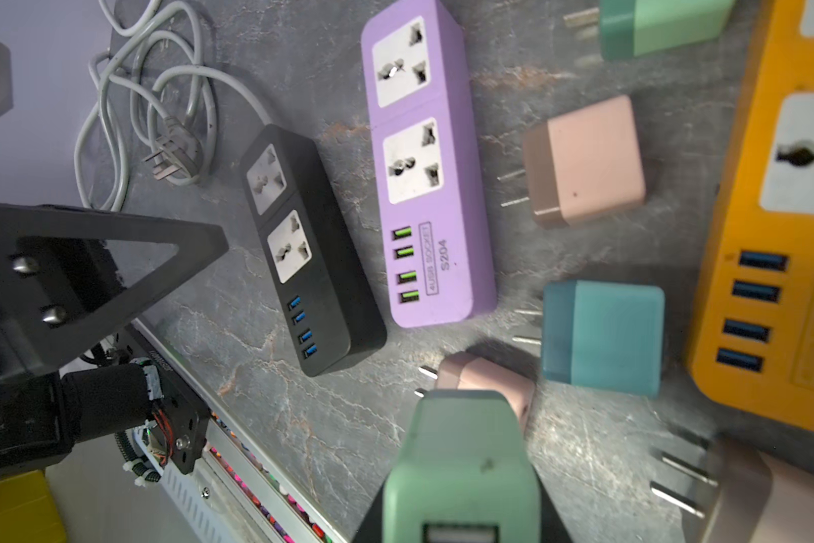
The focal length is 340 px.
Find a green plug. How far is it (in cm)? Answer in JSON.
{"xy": [641, 23], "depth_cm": 13.1}
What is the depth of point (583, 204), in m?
0.140
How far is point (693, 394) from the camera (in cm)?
14.4
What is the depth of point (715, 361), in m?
0.116
